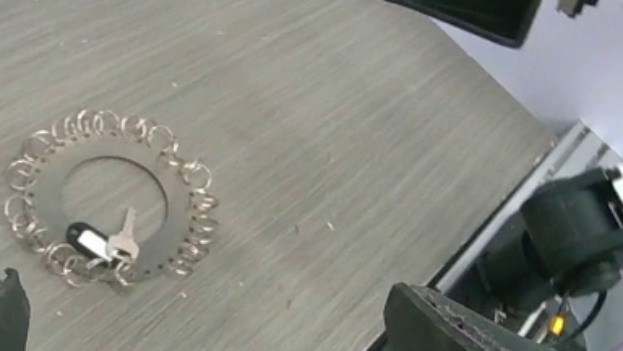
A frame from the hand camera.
Q1. Tell me the gap between the fingertips and the small key seen at <124, 249>. Roughly is fine.
A1. Around 35 centimetres.

